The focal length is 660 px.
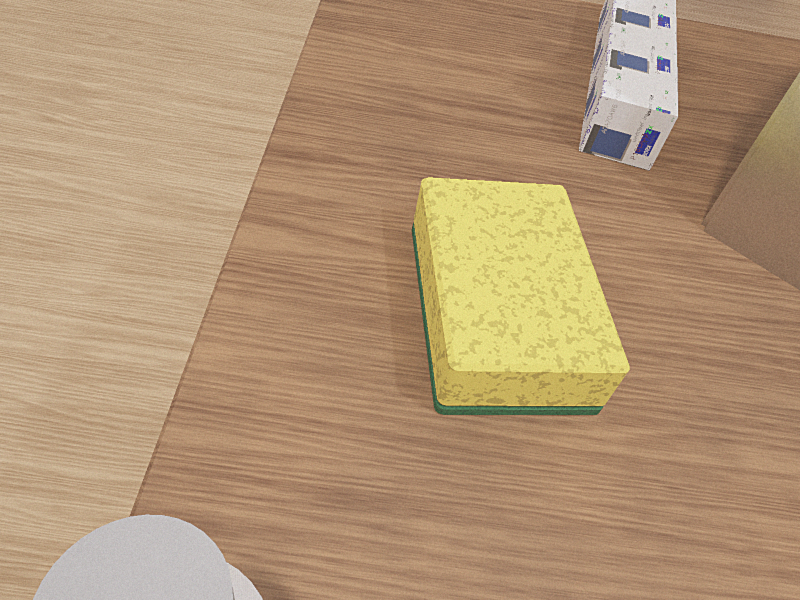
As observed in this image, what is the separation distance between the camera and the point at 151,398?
999mm

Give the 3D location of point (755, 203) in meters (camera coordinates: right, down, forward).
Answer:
(0.179, -0.048, 0.333)

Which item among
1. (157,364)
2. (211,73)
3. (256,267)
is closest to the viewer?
(256,267)

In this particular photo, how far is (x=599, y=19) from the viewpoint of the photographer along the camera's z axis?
510 millimetres

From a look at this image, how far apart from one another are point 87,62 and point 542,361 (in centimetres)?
161.8

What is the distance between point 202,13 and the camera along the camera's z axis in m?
1.754

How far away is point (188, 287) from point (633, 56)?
35.95 inches

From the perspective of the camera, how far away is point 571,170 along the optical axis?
38.0cm

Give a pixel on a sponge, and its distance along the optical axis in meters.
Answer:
(511, 302), 0.260 meters

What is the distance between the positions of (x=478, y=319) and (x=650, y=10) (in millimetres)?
310

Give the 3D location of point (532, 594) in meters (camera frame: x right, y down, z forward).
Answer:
(0.044, 0.098, 0.221)

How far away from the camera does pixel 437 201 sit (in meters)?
0.294

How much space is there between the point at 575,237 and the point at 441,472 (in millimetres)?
119

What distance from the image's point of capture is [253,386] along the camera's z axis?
259 millimetres

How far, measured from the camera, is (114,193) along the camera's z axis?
1.272 m

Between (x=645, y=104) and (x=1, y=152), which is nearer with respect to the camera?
(x=645, y=104)

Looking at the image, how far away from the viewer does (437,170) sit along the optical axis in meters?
0.363

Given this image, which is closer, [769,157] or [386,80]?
[769,157]
